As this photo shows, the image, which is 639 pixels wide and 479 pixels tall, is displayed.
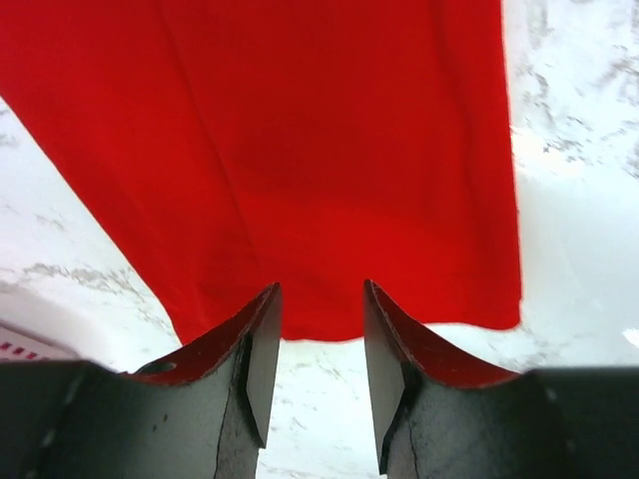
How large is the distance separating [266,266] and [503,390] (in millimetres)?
200

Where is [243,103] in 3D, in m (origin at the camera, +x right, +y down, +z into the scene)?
(-0.037, -0.062, 0.175)

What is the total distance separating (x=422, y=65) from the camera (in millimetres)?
152

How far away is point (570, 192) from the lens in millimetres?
172

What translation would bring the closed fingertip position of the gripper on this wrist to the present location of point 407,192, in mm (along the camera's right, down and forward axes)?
(41, -42, 37)

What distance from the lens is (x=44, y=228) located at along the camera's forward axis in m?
0.25

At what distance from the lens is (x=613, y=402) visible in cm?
3.1

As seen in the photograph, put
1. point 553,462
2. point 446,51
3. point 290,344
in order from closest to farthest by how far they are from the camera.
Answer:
1. point 553,462
2. point 446,51
3. point 290,344

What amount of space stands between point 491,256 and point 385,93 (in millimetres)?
97

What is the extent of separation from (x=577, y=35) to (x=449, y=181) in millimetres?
70

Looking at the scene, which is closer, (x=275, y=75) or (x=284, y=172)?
(x=275, y=75)

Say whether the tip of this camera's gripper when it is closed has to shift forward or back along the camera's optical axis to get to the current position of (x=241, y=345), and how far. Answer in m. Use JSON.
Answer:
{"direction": "back", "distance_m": 0.064}

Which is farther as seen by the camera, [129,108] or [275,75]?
[129,108]

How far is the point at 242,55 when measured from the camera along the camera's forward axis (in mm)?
161

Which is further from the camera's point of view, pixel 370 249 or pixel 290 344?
pixel 290 344

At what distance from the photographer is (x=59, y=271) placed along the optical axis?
0.27 metres

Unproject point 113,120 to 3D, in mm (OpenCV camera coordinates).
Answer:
(-105, -60, 192)

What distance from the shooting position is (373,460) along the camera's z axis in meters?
0.34

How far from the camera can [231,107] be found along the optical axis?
17.7cm

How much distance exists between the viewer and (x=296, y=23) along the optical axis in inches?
5.92

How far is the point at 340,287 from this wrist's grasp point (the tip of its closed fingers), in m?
0.08

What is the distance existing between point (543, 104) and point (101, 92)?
7.75 inches

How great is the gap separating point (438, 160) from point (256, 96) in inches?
3.37

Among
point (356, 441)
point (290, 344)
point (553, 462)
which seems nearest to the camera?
point (553, 462)

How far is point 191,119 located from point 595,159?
7.11 inches

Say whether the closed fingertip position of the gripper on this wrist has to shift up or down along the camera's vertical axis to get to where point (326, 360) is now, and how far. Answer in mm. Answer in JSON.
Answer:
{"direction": "down", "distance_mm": 64}

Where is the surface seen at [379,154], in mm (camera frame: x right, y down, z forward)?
(25, -39, 178)
